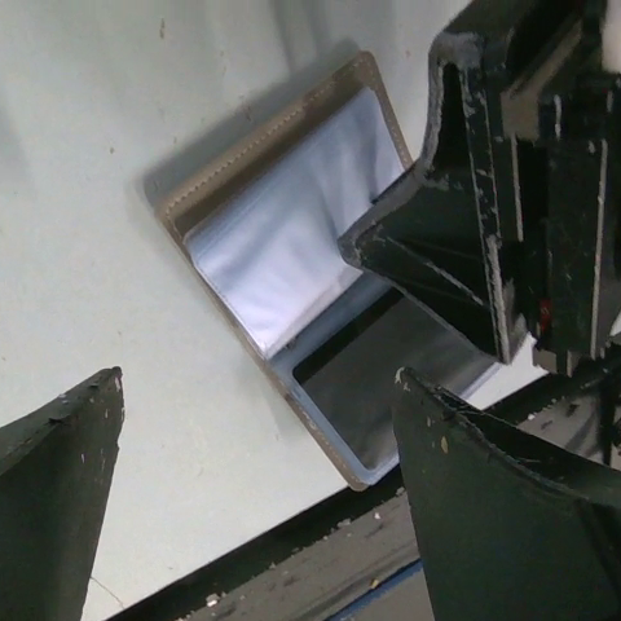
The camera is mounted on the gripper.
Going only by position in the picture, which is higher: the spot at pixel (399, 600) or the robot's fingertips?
the robot's fingertips
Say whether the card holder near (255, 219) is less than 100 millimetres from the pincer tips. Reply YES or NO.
YES
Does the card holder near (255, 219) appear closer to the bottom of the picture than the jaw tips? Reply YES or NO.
NO
